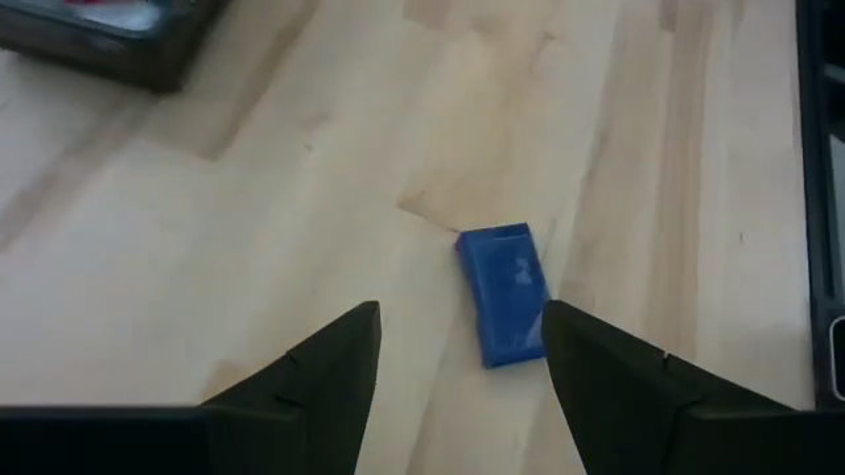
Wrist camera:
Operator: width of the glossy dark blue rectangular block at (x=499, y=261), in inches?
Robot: 1.3
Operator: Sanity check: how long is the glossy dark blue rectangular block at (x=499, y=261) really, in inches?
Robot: 2.4
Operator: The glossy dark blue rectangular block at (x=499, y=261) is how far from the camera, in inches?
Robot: 7.8
